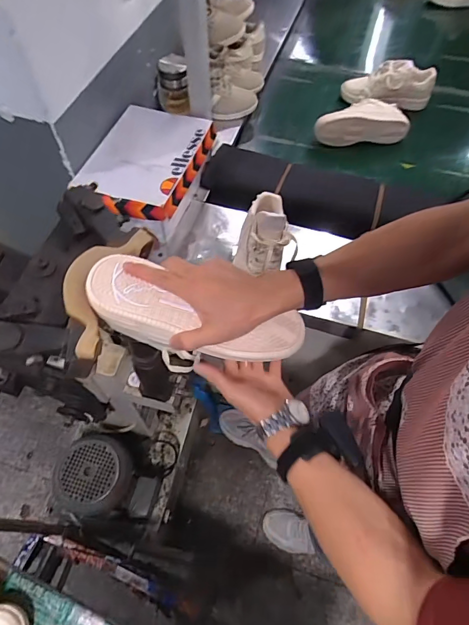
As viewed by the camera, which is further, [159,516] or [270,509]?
[270,509]

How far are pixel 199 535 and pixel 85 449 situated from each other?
0.571 m

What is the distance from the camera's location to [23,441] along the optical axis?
1.373 m

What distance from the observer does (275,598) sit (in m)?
1.165

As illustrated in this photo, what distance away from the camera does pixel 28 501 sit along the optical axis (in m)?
1.294

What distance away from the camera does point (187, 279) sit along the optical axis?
0.452 meters

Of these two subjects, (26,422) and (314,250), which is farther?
(26,422)

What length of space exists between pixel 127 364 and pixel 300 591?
0.939m

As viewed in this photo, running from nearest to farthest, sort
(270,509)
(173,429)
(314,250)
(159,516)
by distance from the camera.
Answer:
(314,250), (159,516), (173,429), (270,509)

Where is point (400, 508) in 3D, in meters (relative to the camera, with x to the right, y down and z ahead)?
(0.189, 0.224, 0.446)

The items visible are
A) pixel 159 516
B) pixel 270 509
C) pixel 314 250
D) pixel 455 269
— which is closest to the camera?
pixel 455 269

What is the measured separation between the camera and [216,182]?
985 millimetres

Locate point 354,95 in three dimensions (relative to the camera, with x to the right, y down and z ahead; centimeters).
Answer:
(34.5, -62.4, 112.3)

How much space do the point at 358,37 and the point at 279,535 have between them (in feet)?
5.875

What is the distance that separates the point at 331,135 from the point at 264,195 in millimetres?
415

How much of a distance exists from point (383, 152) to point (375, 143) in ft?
0.113

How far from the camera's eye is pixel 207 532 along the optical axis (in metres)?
1.245

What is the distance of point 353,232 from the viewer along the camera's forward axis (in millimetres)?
954

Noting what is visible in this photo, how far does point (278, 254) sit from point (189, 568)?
988 mm

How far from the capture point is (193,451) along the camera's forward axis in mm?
1402

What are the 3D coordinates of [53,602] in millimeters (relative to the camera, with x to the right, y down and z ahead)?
(-263, 421, 568)

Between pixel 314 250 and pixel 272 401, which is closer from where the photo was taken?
pixel 272 401

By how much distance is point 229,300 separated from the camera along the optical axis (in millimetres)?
430
